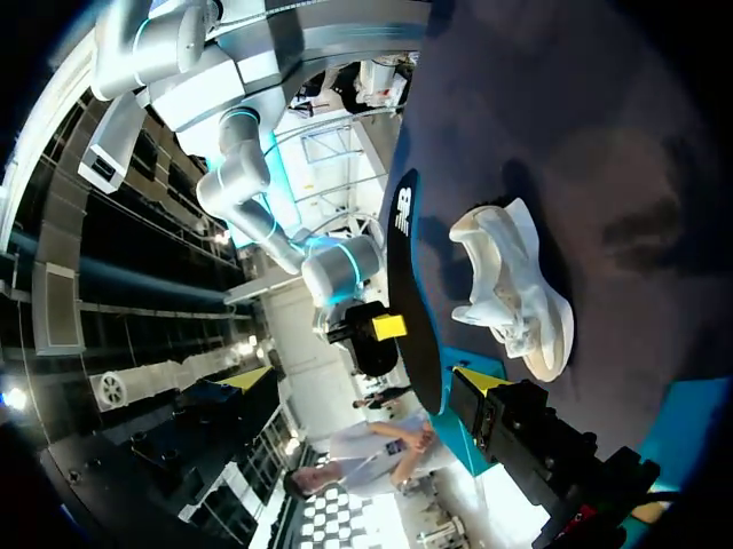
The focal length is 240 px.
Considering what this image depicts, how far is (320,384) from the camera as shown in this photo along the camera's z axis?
281.28 inches

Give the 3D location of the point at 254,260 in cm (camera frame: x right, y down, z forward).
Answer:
(-342.5, -62.0, 698.5)

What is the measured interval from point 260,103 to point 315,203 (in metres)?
4.154

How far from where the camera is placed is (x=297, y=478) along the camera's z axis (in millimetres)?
886

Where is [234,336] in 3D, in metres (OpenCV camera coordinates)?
(-3.929, 1.709, 6.397)

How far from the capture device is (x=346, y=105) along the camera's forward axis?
2211 millimetres

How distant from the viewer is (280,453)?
5857 mm

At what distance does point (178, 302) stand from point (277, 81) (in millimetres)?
5785

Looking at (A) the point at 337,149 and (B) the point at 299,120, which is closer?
(B) the point at 299,120

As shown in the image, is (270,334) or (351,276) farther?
(270,334)

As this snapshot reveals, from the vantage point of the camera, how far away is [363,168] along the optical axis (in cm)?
332.1

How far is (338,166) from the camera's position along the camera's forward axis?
3.573 m

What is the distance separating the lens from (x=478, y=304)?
264mm

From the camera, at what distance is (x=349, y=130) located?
10.194ft

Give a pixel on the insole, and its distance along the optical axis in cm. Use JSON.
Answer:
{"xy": [407, 286], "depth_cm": 22.9}

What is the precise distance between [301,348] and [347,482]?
21.557 ft

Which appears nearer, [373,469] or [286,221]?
[373,469]

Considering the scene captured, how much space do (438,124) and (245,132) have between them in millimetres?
478
